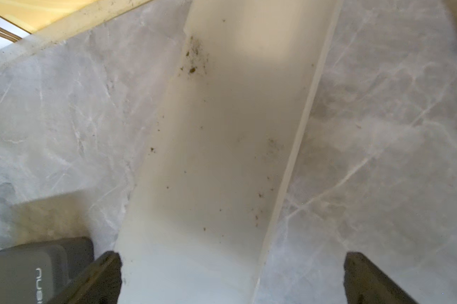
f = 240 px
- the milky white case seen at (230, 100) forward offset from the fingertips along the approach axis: 0.05 metres
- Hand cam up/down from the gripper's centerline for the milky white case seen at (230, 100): up
